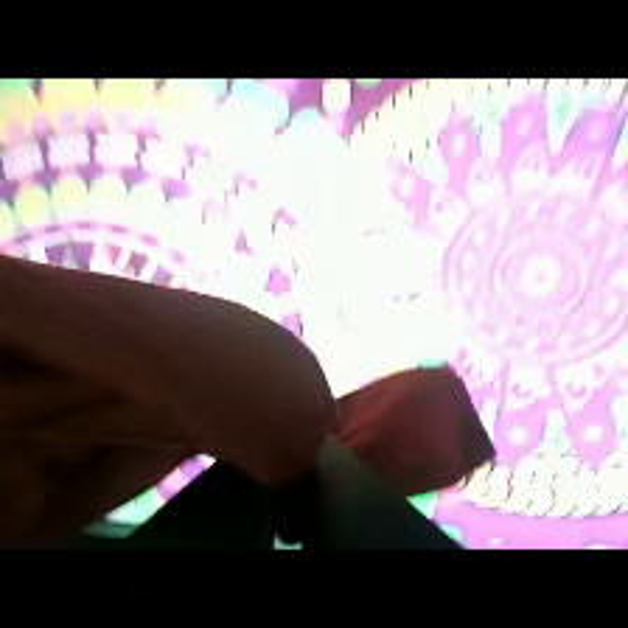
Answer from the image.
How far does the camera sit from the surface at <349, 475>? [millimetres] 130 mm
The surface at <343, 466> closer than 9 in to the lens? yes
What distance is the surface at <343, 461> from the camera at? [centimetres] 14.1 cm
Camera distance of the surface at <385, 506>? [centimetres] 11.4 cm
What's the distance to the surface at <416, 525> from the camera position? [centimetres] 10.7 cm
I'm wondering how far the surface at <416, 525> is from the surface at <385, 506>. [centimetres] 0.8 cm
